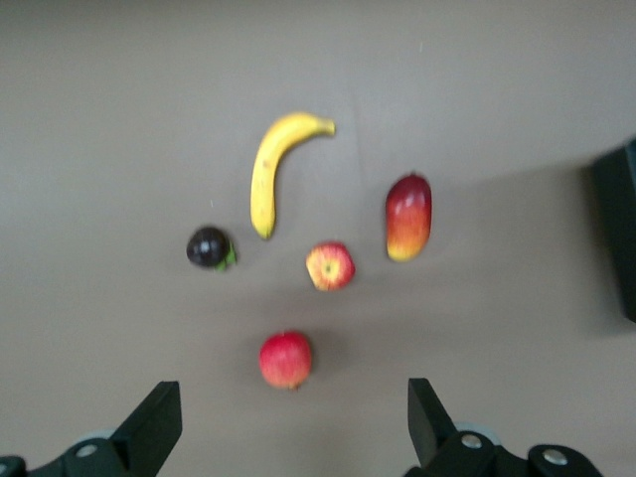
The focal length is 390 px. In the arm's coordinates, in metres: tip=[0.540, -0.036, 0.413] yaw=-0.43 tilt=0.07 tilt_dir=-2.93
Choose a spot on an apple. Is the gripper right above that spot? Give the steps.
Apple: at (329, 265)
Going straight down, the gripper lands at: (327, 255)
Gap right in the image ≈ 0.002 m
Gap up in the image ≈ -0.014 m
Image right, in the arm's axes = (cos(yaw), sin(yaw)) = (cos(-0.43), sin(-0.43)) = (0.909, -0.417)
Image up, in the arm's axes = (-sin(yaw), cos(yaw)) = (0.417, 0.909)
Move = gap right × image right + gap up × image up = 0.002 × (0.909, -0.417) + (-0.014) × (0.417, 0.909) = (-0.004, -0.014) m
New position = tip + move = (0.540, -0.036) + (-0.004, -0.014) = (0.536, -0.050) m
Length of the move = √((-0.004)² + (-0.014)²) = 0.015 m
Lined up (within 0.02 m)? 0.015 < 0.02, so yes
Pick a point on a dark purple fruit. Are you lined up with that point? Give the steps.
Dark purple fruit: at (211, 246)
Going straight down, the gripper lands at: (327, 255)
Gap right in the image ≈ -0.160 m
Gap up in the image ≈ 0.013 m
Image right, in the arm's axes = (cos(yaw), sin(yaw)) = (cos(-0.43), sin(-0.43)) = (0.909, -0.417)
Image up, in the arm's axes = (-sin(yaw), cos(yaw)) = (0.417, 0.909)
Move = gap right × image right + gap up × image up = -0.160 × (0.909, -0.417) + 0.013 × (0.417, 0.909) = (-0.140, 0.079) m
New position = tip + move = (0.540, -0.036) + (-0.140, 0.079) = (0.400, 0.043) m
Length of the move = √((-0.140)² + 0.079²) = 0.161 m
Lined up (within 0.02 m)? 0.161 ≥ 0.02, so no
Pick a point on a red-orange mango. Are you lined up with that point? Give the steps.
Red-orange mango: at (408, 217)
Going straight down, the gripper lands at: (327, 255)
Gap right in the image ≈ 0.109 m
Gap up in the image ≈ 0.049 m
Image right, in the arm's axes = (cos(yaw), sin(yaw)) = (cos(-0.43), sin(-0.43)) = (0.909, -0.417)
Image up, in the arm's axes = (-sin(yaw), cos(yaw)) = (0.417, 0.909)
Move = gap right × image right + gap up × image up = 0.109 × (0.909, -0.417) + 0.049 × (0.417, 0.909) = (0.120, -0.001) m
New position = tip + move = (0.540, -0.036) + (0.120, -0.001) = (0.660, -0.037) m
Length of the move = √(0.120² + (-0.001)²) = 0.120 m
Lined up (within 0.02 m)? 0.120 ≥ 0.02, so no
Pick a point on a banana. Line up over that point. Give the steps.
Banana: at (268, 169)
Going straight down, the gripper lands at: (327, 255)
Gap right in the image ≈ -0.080 m
Gap up in the image ≈ 0.116 m
Image right, in the arm's axes = (cos(yaw), sin(yaw)) = (cos(-0.43), sin(-0.43)) = (0.909, -0.417)
Image up, in the arm's axes = (-sin(yaw), cos(yaw)) = (0.417, 0.909)
Move = gap right × image right + gap up × image up = -0.080 × (0.909, -0.417) + 0.116 × (0.417, 0.909) = (-0.024, 0.139) m
New position = tip + move = (0.540, -0.036) + (-0.024, 0.139) = (0.516, 0.103) m
Length of the move = √((-0.024)² + 0.139²) = 0.141 m
Lined up already (within 0.02 m)? 0.141 ≥ 0.02, so no
